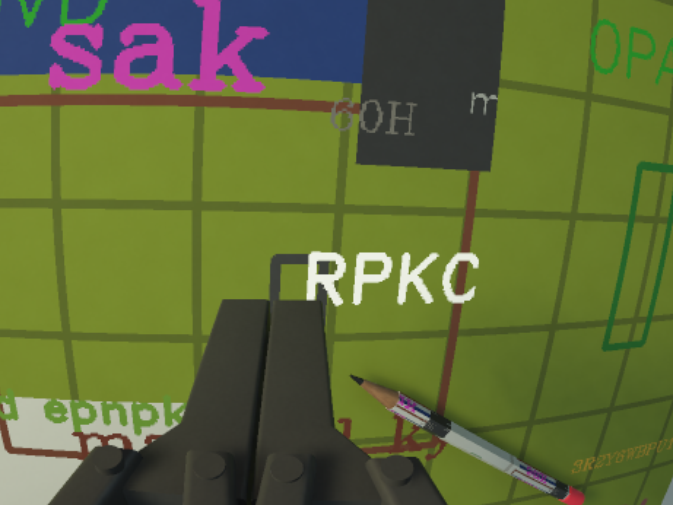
What's the depth to the pencil located at (469, 442)?
7.5 in
What's the depth to the surface at (504, 302)?
7.2 in
What's the depth to the surface at (428, 142)?
6.4 in
What's the depth to the surface at (189, 41)?
5.5 in
What's the depth to the surface at (152, 140)?
5.8 in
What's the depth to the surface at (108, 299)?
6.2 in
Report the depth value at the surface at (498, 400).
7.7 in
Please determine how far apart the pencil located at (469, 442) and the surface at (108, 299) are.
5.2 in
